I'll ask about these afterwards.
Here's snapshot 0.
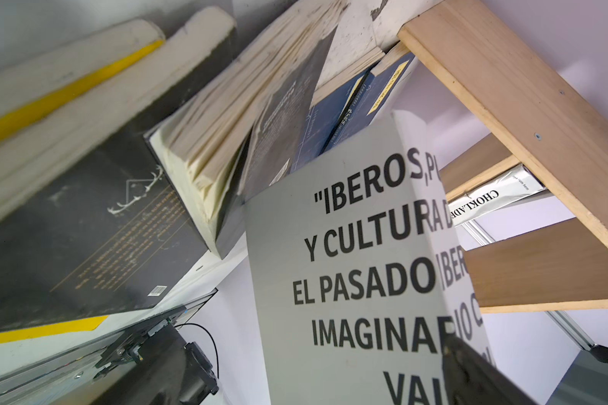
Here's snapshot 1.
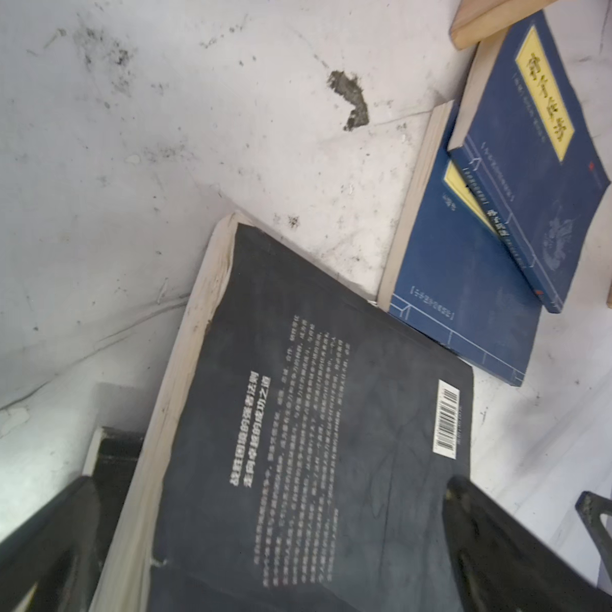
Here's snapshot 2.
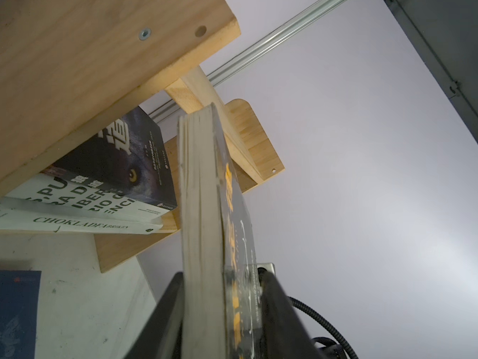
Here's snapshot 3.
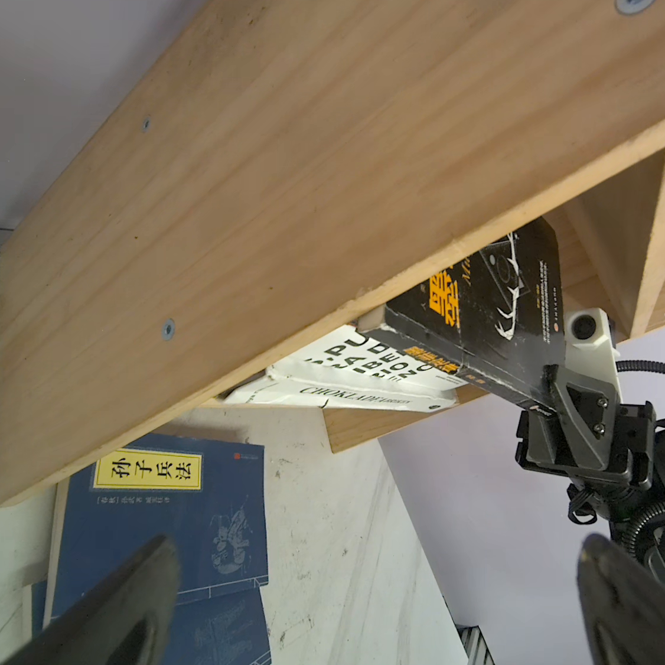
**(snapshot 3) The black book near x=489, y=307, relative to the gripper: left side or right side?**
right

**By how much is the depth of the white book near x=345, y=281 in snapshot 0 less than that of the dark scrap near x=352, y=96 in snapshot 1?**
1.8 inches

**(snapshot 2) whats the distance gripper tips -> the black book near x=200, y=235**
around 1.2 inches

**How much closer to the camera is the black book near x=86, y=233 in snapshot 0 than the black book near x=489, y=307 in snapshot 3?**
5.1 inches

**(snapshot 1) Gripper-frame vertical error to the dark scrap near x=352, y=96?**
up 3.8 inches

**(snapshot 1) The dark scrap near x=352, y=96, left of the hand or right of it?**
right

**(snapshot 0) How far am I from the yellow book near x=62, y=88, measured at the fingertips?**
around 4.6 inches

